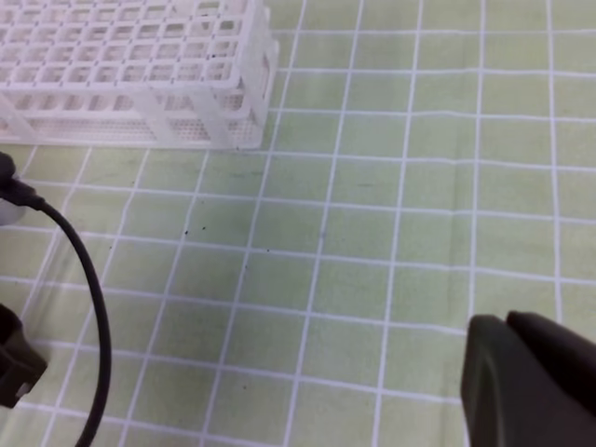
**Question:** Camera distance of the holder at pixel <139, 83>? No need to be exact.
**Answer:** 37 cm

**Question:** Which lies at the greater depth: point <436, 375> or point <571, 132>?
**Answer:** point <571, 132>

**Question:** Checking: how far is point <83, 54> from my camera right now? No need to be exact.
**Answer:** 39 cm

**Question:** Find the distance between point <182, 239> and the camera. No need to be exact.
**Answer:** 39 cm

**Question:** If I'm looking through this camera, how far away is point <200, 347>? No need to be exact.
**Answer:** 35 cm

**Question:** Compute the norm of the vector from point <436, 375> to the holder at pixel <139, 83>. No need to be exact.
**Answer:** 26 cm

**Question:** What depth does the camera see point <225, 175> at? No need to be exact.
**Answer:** 41 cm

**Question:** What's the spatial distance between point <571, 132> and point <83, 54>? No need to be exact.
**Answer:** 33 cm

